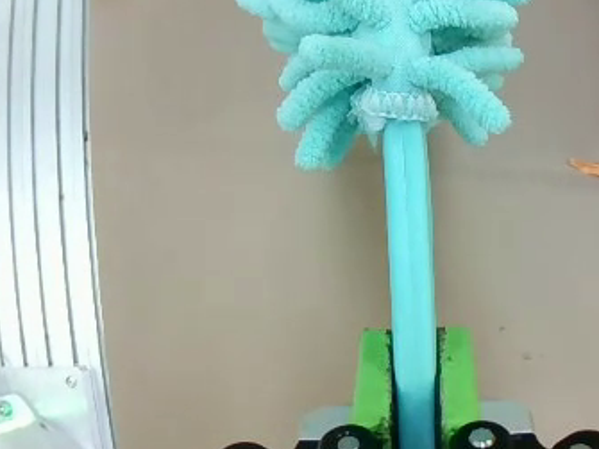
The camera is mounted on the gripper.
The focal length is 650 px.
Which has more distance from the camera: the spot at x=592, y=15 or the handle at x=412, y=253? That's the spot at x=592, y=15.
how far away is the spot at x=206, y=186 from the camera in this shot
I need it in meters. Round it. 0.44 meters.
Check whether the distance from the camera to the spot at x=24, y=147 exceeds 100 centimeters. Nope.
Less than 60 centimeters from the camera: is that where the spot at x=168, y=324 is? Yep.
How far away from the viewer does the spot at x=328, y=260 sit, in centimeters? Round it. That's 43 centimeters.
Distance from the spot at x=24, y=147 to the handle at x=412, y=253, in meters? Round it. Somewhere around 0.58 meters.
